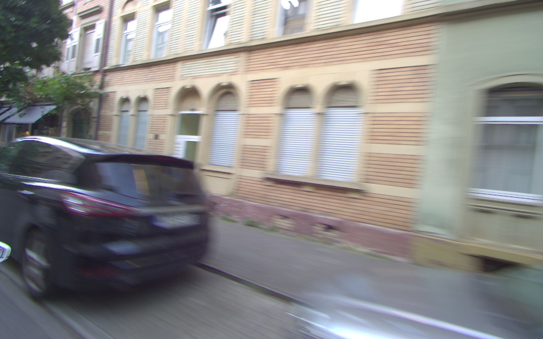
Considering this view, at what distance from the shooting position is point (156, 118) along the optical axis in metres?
9.60

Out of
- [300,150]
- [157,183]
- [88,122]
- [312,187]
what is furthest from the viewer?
[88,122]

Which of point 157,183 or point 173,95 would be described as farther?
point 173,95

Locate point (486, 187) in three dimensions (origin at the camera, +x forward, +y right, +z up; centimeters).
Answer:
(526, 402, -19)

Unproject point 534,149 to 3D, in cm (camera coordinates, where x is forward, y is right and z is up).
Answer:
(500, 470, 47)

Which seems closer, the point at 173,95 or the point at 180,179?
the point at 180,179

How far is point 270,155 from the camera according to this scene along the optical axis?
7136mm

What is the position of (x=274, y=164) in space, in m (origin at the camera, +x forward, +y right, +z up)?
(7.05, 0.04, 0.30)

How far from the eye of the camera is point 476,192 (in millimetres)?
5087

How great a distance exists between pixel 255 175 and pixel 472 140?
4688 mm

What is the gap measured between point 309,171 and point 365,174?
1.28 metres

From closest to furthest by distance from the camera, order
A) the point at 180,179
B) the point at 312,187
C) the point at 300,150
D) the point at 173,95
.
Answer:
the point at 180,179 → the point at 312,187 → the point at 300,150 → the point at 173,95

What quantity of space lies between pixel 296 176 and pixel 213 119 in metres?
3.37

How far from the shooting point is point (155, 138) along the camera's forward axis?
9.49m

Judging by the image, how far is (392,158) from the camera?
5.64 m

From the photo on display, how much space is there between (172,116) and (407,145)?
23.3 ft

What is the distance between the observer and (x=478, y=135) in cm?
504

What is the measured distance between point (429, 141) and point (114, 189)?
207 inches

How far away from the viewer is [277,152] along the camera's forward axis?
7.10 meters

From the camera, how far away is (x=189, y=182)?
3.50m

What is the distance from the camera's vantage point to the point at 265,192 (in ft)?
23.4

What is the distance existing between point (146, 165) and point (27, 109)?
1639 cm

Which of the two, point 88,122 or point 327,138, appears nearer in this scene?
point 327,138
